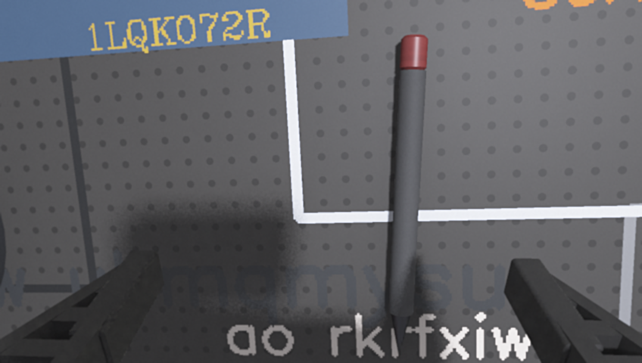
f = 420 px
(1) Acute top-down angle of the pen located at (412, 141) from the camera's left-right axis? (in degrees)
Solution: 89
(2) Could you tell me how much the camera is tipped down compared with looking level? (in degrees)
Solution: 79
